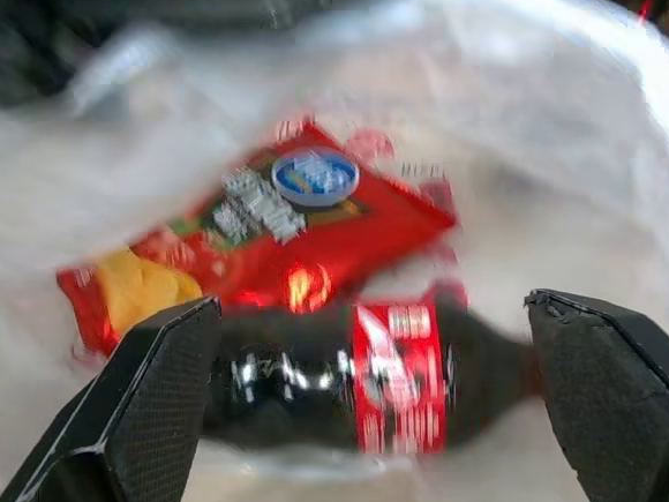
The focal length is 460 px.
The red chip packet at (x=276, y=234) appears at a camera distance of 19.9 cm.
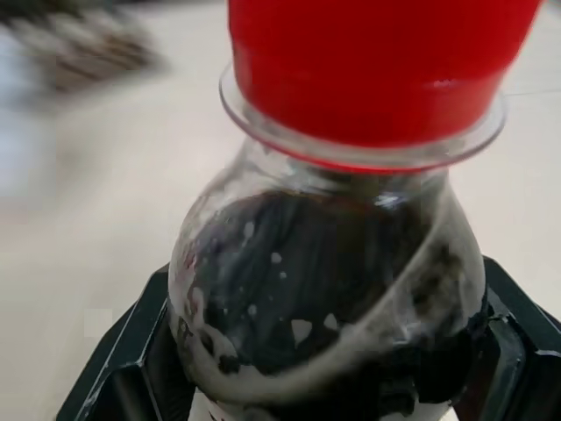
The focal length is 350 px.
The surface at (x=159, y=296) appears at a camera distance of 7.0 cm.
